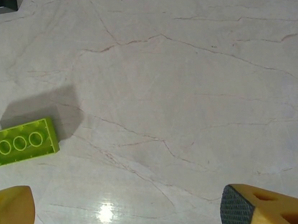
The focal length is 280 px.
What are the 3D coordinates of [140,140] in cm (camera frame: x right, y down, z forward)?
(-0.7, 2.4, 24.0)

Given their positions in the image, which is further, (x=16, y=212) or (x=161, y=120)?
(x=161, y=120)

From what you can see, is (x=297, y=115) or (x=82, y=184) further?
(x=82, y=184)

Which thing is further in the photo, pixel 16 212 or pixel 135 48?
pixel 135 48

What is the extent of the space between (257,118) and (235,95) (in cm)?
2.5

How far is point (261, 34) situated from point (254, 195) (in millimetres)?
165

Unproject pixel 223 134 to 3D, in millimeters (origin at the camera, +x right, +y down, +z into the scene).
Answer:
(59, 17, 232)

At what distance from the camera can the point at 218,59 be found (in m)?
0.22

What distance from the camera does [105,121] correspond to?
0.24 m

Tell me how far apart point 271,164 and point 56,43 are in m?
0.20

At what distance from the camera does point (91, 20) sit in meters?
0.23

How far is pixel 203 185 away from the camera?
0.24m

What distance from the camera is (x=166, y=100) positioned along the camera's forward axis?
233 millimetres

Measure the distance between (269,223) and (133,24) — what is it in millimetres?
188

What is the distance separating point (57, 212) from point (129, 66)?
15.0cm

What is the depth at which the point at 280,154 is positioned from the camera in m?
0.23

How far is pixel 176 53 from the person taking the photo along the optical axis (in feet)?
0.74

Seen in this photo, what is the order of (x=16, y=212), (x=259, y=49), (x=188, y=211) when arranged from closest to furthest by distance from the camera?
(x=16, y=212) → (x=259, y=49) → (x=188, y=211)

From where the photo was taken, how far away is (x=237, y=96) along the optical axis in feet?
0.74

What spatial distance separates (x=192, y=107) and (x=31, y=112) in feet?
0.47

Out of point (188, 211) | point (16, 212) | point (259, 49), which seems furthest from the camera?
point (188, 211)

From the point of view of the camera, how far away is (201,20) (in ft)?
0.72

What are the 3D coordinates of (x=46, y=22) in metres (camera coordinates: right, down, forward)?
(-0.088, -0.078, 0.232)
